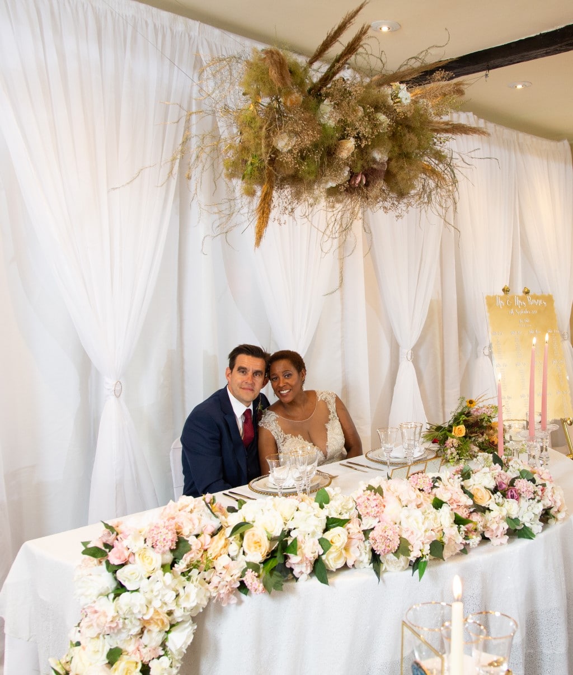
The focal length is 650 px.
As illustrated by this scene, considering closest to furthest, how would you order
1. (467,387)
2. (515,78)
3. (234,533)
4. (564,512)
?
(234,533) < (564,512) < (515,78) < (467,387)

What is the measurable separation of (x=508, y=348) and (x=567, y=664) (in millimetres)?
3615

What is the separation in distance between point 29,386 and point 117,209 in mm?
1051

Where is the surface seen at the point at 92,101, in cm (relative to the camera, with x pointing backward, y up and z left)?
(-346, 127, 104)

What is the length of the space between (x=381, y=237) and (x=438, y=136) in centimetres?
239

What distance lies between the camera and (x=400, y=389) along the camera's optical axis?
5125mm

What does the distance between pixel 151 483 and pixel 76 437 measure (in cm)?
48

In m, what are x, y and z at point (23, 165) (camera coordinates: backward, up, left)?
(-3.20, 0.85, 1.30)

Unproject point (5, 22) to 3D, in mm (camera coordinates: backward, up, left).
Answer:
(-3146, 1538, 1368)

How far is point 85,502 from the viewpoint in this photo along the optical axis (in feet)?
11.9

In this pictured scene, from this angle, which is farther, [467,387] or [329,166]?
[467,387]

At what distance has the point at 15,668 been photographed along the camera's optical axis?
84.0 inches

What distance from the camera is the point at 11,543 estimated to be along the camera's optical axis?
3312mm

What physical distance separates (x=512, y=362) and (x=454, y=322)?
67 centimetres

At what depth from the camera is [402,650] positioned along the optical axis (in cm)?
131

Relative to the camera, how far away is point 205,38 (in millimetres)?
3908

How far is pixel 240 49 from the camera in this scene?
13.4 feet

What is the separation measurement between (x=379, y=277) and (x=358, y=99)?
283cm

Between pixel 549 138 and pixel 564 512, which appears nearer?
pixel 564 512

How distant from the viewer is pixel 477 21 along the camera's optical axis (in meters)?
4.04

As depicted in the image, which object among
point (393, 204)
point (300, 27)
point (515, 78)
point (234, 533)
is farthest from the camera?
point (515, 78)

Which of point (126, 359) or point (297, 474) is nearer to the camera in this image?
point (297, 474)

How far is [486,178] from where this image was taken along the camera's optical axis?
19.3 ft
